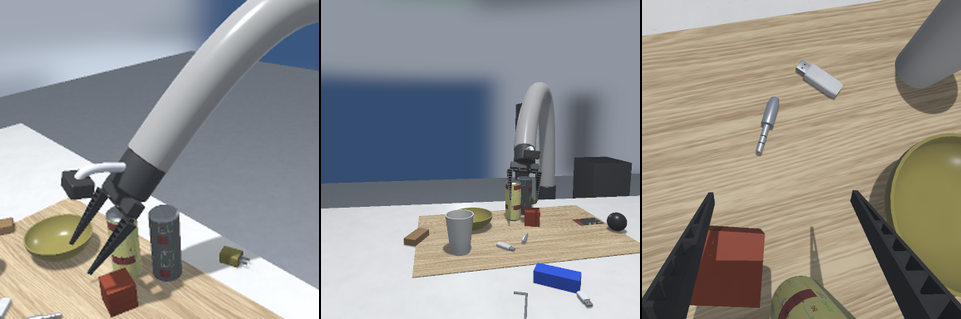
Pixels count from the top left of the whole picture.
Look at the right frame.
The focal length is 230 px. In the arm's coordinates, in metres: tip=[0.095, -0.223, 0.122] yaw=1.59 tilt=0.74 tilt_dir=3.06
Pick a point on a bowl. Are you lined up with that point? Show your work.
Bowl: at (941, 208)
Spot straight below the gripper: (767, 202)
Offset right in the picture: about 0.176 m
Offset up in the picture: about -0.009 m
Picture right, in the arm's axes = (cos(yaw), sin(yaw)) = (cos(1.59), sin(1.59)) = (-0.019, 1.000)
Picture up, in the arm's axes = (-sin(yaw), cos(yaw)) = (-1.000, -0.019)
Move = offset right * picture right + offset up * picture up = 0.176 * (-0.019, 1.000) + (-0.009) * (-1.000, -0.019) = (0.006, 0.176) m
Goal = tip + move = (0.095, -0.223) + (0.006, 0.176) = (0.101, -0.047) m
Length of the move = sqrt(0.006^2 + 0.176^2) = 0.176 m
Lined up (within 0.02 m)? 0.176 >= 0.02, so no
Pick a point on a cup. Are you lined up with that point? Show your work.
Cup: at (942, 43)
Spot straight below the gripper: (767, 202)
Offset right in the picture: about 0.152 m
Offset up in the picture: about 0.133 m
Picture right, in the arm's axes = (cos(yaw), sin(yaw)) = (cos(1.59), sin(1.59)) = (-0.019, 1.000)
Picture up, in the arm's axes = (-sin(yaw), cos(yaw)) = (-1.000, -0.019)
Move = offset right * picture right + offset up * picture up = 0.152 * (-0.019, 1.000) + 0.133 * (-1.000, -0.019) = (-0.136, 0.149) m
Goal = tip + move = (0.095, -0.223) + (-0.136, 0.149) = (-0.041, -0.074) m
Length of the move = sqrt((-0.136)^2 + 0.149^2) = 0.202 m
Lined up (within 0.02 m)? 0.202 >= 0.02, so no
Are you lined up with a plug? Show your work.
Plug: at (768, 121)
Spot straight below the gripper: (767, 202)
Offset right in the picture: about 0.000 m
Offset up in the picture: about 0.077 m
Picture right, in the arm's axes = (cos(yaw), sin(yaw)) = (cos(1.59), sin(1.59)) = (-0.019, 1.000)
Picture up, in the arm's axes = (-sin(yaw), cos(yaw)) = (-1.000, -0.019)
Move = offset right * picture right + offset up * picture up = 0.000 * (-0.019, 1.000) + 0.077 * (-1.000, -0.019) = (-0.077, -0.001) m
Goal = tip + move = (0.095, -0.223) + (-0.077, -0.001) = (0.018, -0.224) m
Length of the move = sqrt((-0.077)^2 + (-0.001)^2) = 0.077 m
Lined up (within 0.02 m)? 0.077 >= 0.02, so no
